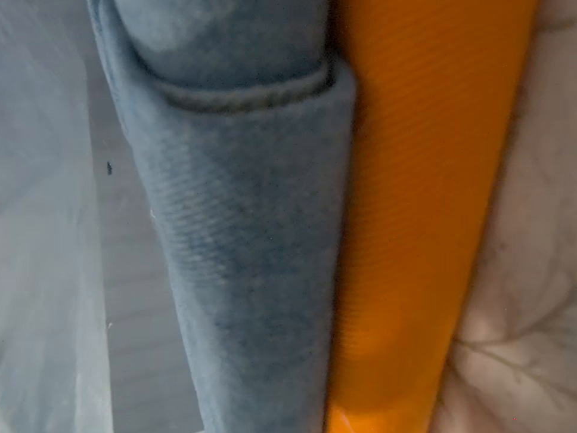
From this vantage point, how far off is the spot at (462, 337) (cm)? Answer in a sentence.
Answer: Seen from the camera, the spot at (462, 337) lies at a depth of 8.0 cm.
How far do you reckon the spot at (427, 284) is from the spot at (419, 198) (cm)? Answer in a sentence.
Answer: The estimated distance from the spot at (419, 198) to the spot at (427, 284) is 1.6 cm.
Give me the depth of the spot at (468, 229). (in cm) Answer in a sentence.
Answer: In this image, the depth of the spot at (468, 229) is roughly 6.6 cm.
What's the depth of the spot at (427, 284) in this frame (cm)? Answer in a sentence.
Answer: Looking through the camera, the spot at (427, 284) is about 6.8 cm away.
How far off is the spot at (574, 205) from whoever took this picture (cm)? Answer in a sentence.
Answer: Looking through the camera, the spot at (574, 205) is about 5.3 cm away.
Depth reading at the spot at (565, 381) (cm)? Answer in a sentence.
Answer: From the lens, the spot at (565, 381) is about 5.7 cm away.
